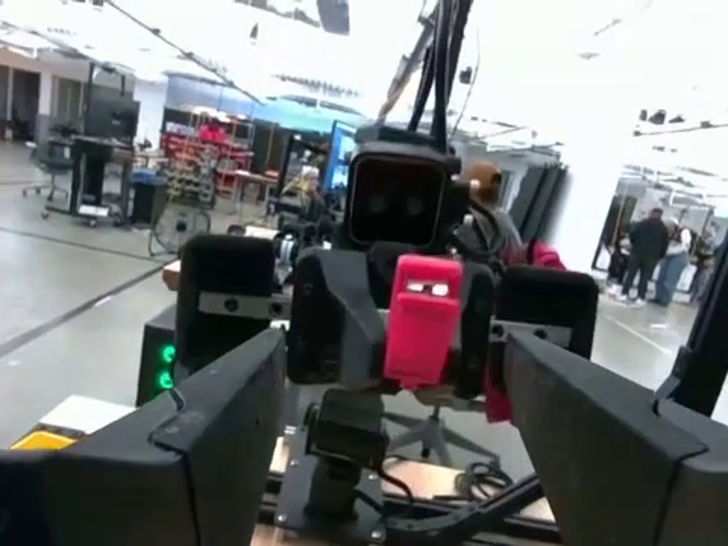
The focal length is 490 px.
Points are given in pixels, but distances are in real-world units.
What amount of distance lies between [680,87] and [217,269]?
219.20 inches

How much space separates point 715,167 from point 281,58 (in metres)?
4.445

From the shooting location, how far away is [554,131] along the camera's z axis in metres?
4.871

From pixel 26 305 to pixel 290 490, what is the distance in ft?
10.336

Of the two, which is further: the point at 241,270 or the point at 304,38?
the point at 304,38

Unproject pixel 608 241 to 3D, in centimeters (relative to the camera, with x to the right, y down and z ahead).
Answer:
(251.6, -31.8, 508.5)

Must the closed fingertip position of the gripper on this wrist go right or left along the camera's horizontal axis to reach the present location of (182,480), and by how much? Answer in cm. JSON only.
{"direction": "left", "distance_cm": 2.9}

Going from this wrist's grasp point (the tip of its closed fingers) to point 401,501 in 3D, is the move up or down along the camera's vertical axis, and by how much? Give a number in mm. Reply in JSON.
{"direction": "down", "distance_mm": 274}

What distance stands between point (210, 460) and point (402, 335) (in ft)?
0.255

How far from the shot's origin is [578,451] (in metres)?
0.079

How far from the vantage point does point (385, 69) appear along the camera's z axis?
5163mm

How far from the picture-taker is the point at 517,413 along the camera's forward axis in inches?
3.94

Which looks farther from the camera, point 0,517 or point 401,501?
point 401,501

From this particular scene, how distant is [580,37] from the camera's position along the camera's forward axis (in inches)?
180.91

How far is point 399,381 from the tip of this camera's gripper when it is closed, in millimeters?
32

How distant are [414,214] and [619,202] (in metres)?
5.484

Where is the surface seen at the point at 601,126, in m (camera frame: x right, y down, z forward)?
(2.276, -1.405, 4.750)

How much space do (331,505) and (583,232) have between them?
4.851 metres

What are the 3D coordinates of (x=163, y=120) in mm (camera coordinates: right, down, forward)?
(-2212, -1674, 5342)

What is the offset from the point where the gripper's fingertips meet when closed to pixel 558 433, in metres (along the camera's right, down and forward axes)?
(0.026, 0.007, -0.025)

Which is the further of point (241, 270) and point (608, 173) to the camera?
point (608, 173)

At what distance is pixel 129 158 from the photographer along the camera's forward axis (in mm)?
5004

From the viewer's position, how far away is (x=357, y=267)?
20.7 centimetres

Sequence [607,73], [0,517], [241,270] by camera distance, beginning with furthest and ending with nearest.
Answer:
1. [607,73]
2. [241,270]
3. [0,517]

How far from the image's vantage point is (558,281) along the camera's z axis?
228 millimetres

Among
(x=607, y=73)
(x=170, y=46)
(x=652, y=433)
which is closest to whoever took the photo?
(x=652, y=433)

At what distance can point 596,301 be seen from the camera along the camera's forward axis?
9.04 inches
